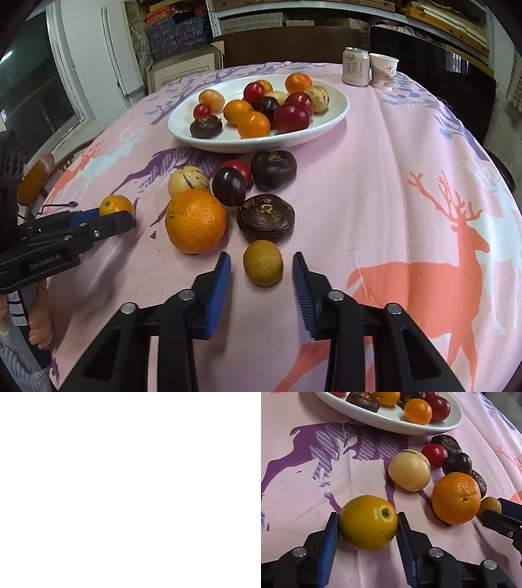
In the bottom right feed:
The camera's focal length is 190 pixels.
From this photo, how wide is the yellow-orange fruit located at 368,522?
I'd say 0.035 metres.
